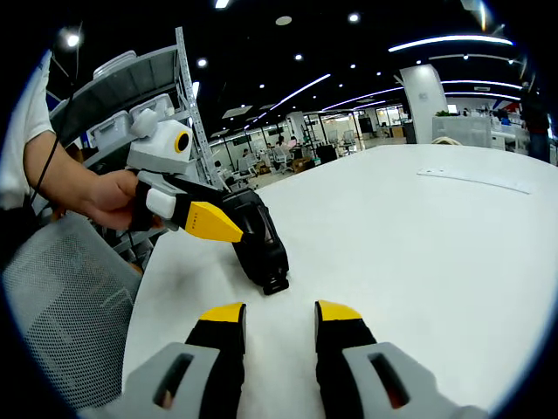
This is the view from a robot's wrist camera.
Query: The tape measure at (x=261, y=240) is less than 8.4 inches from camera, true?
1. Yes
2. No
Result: 1. Yes
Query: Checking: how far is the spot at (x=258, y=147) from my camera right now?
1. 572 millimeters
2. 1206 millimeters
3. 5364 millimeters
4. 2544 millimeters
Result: 3. 5364 millimeters
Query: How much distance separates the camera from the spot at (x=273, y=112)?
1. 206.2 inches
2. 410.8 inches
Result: 1. 206.2 inches
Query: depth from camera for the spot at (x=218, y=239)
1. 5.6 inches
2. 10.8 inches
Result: 1. 5.6 inches
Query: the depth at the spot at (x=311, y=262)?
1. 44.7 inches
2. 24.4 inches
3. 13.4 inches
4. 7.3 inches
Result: 4. 7.3 inches
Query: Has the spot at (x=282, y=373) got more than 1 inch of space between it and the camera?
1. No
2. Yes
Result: 2. Yes
